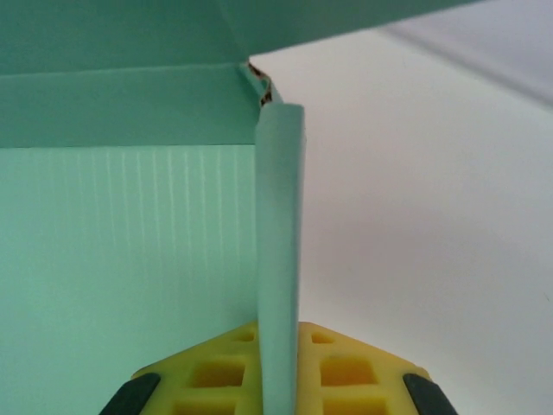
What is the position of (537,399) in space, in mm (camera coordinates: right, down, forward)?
(181, 134, 234)

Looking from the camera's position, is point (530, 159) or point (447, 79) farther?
point (447, 79)

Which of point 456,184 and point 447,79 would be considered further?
point 447,79

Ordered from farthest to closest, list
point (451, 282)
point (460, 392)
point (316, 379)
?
point (451, 282) → point (460, 392) → point (316, 379)

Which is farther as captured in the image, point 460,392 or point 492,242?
point 492,242

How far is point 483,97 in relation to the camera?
362mm

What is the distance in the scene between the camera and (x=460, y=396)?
23.6 cm

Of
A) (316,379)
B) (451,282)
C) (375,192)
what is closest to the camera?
(316,379)

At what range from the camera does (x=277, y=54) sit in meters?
0.401

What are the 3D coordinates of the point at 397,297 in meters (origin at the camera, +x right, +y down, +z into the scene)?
(0.095, 0.072, 0.268)

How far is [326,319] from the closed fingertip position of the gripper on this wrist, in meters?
0.180

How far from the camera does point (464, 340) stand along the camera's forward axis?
0.252 m

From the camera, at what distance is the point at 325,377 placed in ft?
0.231

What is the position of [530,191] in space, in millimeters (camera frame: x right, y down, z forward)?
(233, -14, 307)

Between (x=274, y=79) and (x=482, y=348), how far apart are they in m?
0.324

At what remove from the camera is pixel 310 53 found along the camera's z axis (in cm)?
40.1

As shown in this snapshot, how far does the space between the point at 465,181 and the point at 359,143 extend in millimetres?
105

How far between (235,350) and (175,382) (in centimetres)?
1.5

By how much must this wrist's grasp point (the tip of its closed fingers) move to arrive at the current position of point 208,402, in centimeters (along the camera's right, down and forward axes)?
(-1.3, -0.2, -3.6)

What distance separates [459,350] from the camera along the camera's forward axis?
249 millimetres

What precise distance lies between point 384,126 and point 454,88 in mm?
99

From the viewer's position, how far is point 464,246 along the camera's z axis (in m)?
0.286

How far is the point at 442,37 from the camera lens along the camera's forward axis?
41.3cm

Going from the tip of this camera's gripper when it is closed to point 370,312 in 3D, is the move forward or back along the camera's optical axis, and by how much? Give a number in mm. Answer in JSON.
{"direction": "forward", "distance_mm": 170}

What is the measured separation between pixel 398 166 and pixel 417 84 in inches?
4.57

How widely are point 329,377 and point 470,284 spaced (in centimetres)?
24.8

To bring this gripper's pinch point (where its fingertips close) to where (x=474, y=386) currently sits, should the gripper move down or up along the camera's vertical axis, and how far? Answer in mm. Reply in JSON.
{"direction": "down", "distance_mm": 92}
